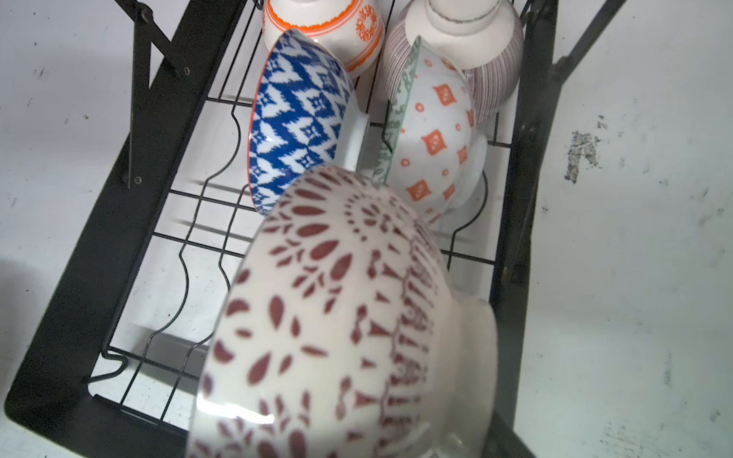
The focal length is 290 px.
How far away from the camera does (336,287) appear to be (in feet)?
0.189

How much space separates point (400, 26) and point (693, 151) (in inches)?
10.00

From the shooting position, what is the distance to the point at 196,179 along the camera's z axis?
0.275 m

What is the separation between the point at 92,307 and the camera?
0.670 ft

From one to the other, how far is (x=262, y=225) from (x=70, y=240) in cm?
34.1

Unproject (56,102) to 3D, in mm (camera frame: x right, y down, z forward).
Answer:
(-355, -136, 318)

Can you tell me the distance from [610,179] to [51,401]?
1.442 feet

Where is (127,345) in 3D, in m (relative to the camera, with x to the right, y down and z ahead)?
(-0.208, 0.095, 0.240)

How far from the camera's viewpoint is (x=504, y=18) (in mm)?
200

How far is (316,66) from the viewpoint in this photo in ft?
0.523

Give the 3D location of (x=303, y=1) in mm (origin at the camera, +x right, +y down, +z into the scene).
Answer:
(-48, -161, 217)

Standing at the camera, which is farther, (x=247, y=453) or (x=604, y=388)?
(x=604, y=388)

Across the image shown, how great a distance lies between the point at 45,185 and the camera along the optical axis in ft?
0.952

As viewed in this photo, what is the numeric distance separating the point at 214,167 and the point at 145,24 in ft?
0.368

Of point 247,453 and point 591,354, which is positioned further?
point 591,354

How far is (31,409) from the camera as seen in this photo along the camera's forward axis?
0.172 m

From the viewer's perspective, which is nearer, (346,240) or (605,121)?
(346,240)

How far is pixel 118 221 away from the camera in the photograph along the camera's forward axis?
210 millimetres

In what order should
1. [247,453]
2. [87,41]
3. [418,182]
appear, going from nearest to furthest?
[247,453] < [418,182] < [87,41]

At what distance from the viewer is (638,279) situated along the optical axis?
0.727ft

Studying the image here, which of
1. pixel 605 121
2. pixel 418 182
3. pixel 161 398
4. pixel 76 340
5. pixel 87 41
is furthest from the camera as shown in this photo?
pixel 87 41

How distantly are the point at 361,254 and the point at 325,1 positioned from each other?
229 mm

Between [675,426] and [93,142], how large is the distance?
551 mm
